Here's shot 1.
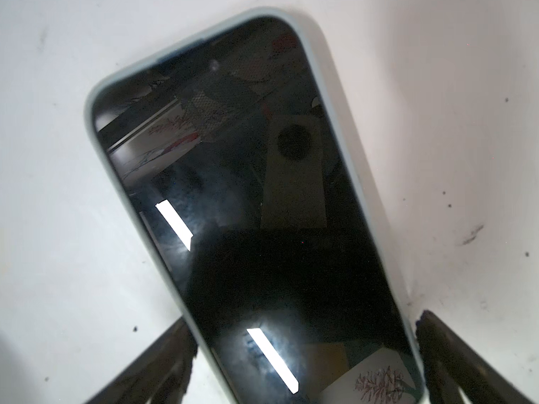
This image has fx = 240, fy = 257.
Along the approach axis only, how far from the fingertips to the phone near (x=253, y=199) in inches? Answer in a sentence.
The along-axis distance from the fingertips to the phone near (x=253, y=199) works out to 0.5 in.
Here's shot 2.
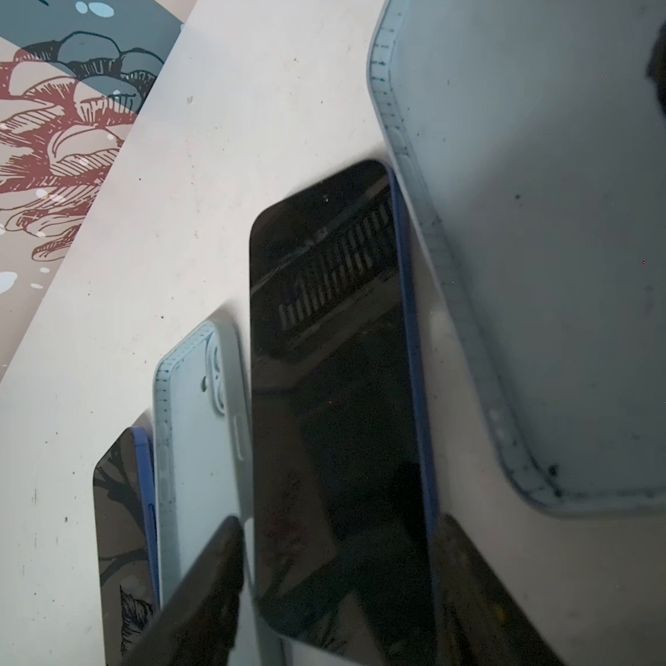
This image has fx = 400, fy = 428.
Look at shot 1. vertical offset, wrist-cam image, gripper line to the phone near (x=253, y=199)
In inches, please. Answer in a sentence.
In the wrist camera image, the vertical offset of the phone near (x=253, y=199) from the gripper's pointing line is 1.8 in up.
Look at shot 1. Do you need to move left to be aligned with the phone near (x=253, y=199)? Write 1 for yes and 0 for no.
1
